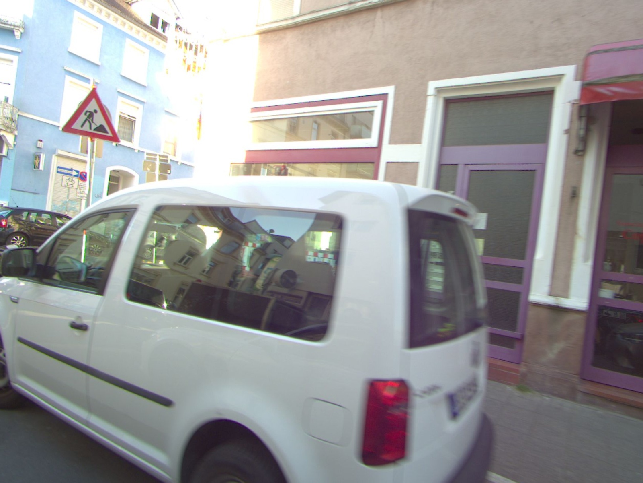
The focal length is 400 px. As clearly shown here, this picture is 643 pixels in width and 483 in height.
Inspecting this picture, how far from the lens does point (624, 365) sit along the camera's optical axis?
5814 millimetres

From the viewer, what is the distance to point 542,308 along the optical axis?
452cm

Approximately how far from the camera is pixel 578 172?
4.46m

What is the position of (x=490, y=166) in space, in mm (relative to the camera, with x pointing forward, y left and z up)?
(5203, -2265, 964)

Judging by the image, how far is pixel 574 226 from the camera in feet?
14.5

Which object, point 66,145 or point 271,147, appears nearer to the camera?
point 271,147

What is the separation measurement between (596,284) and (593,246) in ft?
1.51

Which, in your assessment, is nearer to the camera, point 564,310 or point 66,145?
point 564,310

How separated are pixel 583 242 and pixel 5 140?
20.6 m

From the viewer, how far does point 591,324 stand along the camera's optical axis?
14.7 feet

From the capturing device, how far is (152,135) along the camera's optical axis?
22.2 meters

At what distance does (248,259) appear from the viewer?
6.20ft

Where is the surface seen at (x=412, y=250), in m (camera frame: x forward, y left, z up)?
(1.58, -0.37, -0.04)

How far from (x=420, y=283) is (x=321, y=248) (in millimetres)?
440

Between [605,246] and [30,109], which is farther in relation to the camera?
[30,109]

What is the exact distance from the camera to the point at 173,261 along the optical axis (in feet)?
7.72

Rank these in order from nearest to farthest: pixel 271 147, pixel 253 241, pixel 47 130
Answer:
1. pixel 253 241
2. pixel 271 147
3. pixel 47 130

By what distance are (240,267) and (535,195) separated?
420 cm

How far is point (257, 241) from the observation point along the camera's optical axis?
1.92 m

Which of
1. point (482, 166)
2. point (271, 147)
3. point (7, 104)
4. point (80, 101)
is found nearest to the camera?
point (482, 166)

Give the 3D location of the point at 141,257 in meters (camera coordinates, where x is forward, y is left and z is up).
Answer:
(2.31, 1.02, -0.09)

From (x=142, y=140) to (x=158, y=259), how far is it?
21843 mm

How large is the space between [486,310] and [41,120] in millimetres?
21246
